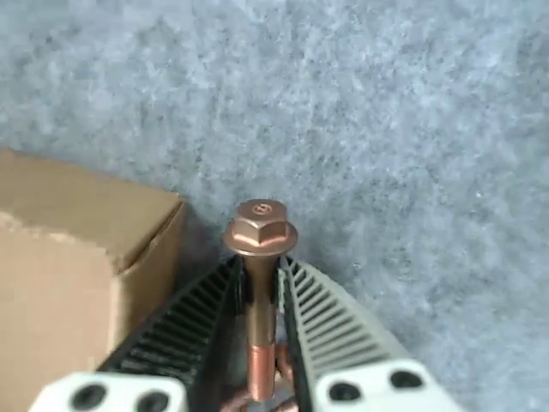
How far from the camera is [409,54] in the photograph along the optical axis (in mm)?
113

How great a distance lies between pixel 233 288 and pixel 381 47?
84 mm

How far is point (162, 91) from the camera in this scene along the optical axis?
0.402 feet

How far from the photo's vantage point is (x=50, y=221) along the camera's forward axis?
94mm

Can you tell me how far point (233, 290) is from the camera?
11.9cm

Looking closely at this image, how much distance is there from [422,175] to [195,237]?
82 millimetres

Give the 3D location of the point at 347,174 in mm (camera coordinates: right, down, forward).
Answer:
(24, -11, 129)

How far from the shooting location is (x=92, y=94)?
0.125 metres

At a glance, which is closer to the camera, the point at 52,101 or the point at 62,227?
the point at 62,227

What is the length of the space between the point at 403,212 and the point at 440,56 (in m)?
0.050

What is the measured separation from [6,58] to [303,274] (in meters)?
0.115

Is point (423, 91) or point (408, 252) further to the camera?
point (408, 252)

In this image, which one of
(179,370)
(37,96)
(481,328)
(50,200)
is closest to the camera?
(179,370)

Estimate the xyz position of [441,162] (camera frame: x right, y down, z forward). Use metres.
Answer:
(0.054, -0.014, 0.125)

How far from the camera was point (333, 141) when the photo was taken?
0.410ft

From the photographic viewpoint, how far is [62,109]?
0.127 m

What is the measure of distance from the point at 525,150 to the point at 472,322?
0.067 m

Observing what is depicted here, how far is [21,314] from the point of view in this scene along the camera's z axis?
0.161 meters

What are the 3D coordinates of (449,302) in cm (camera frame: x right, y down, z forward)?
(6.5, 3.6, 14.6)

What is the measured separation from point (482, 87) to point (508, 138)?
0.061 ft

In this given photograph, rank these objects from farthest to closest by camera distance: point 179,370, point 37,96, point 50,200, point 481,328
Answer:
point 481,328, point 37,96, point 50,200, point 179,370

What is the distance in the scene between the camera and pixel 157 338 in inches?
3.59

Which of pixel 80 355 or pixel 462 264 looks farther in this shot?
pixel 80 355
